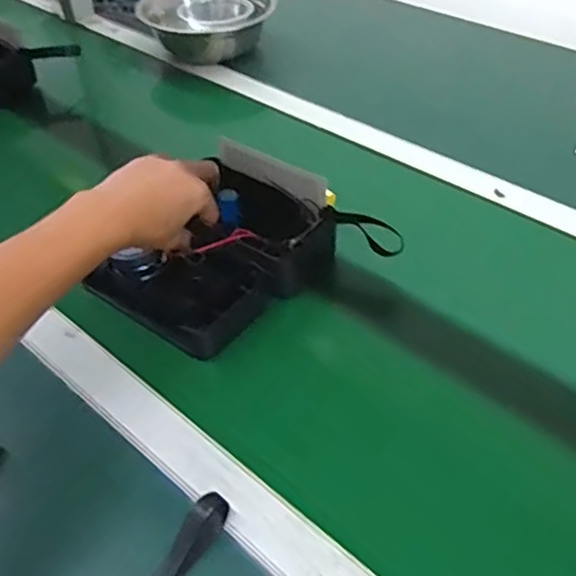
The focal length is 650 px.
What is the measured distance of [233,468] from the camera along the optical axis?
50.4 centimetres

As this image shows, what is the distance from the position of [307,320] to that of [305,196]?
0.425 feet

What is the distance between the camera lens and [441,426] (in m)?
0.686

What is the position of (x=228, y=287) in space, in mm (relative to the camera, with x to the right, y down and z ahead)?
(-51, -1, 573)

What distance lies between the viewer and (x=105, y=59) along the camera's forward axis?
44.31 inches

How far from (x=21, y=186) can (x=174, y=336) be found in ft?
2.085

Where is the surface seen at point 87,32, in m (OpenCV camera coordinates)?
(-0.355, -0.452, 1.120)

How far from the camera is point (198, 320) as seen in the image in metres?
0.564

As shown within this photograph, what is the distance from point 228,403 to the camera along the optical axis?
0.692 metres

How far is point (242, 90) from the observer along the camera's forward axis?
0.937 metres

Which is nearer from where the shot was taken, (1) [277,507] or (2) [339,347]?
(1) [277,507]

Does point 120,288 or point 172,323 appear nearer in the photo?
point 172,323

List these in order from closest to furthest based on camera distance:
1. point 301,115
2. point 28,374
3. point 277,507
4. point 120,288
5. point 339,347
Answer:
point 277,507
point 28,374
point 120,288
point 339,347
point 301,115

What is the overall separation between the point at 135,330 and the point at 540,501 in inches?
17.06

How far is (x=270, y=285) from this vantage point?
0.595 meters

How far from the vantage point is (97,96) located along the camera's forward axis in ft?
3.808

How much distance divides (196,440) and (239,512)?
71 mm

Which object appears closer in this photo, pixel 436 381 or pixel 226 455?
pixel 226 455

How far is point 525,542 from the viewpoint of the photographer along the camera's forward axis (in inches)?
25.50

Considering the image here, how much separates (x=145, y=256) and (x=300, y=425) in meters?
0.244

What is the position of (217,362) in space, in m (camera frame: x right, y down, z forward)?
(-0.071, 0.074, 0.677)

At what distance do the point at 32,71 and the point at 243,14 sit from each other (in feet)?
1.053

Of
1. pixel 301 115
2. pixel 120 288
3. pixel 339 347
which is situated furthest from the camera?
pixel 301 115
